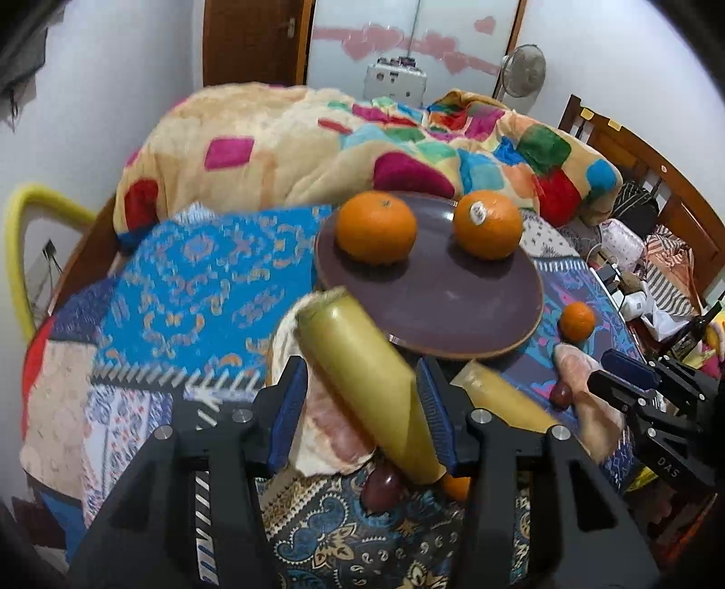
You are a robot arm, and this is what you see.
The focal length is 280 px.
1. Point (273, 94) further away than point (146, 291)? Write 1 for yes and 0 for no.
1
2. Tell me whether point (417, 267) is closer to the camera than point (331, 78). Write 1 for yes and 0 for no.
1
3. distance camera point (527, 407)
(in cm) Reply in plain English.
The z-distance from the camera to point (527, 407) is 12.3cm.
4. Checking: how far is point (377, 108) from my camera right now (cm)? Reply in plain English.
From the lens, point (377, 108) is about 80.9cm away.
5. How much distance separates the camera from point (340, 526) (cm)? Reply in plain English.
From the lens, point (340, 526) is about 10.1cm away.
